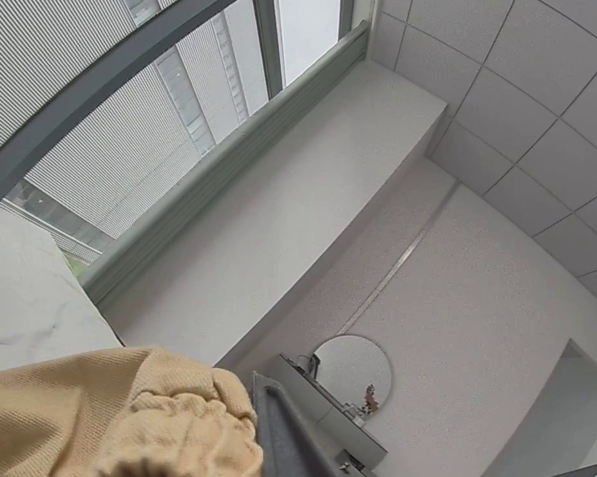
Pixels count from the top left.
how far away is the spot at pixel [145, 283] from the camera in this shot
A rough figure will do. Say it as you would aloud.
two hundred one centimetres
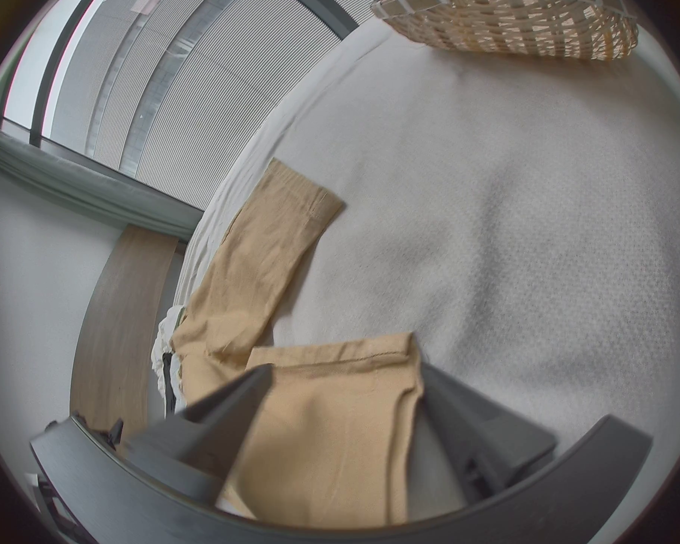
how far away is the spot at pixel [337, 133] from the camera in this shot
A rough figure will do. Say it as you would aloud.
eighteen centimetres
